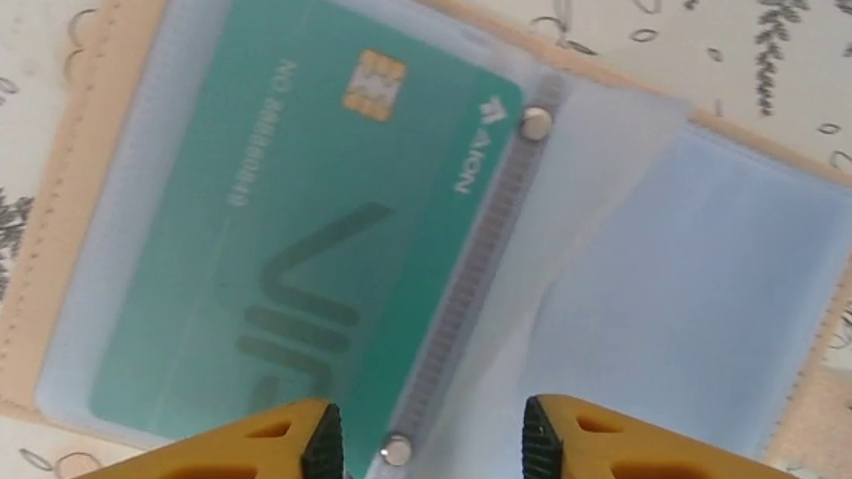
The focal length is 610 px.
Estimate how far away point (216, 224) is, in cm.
11.9
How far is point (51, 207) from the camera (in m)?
0.115
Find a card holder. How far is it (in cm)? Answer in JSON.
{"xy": [789, 262], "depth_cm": 13.3}
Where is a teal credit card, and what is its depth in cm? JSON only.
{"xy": [344, 145], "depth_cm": 11.8}
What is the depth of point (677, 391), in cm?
13.5
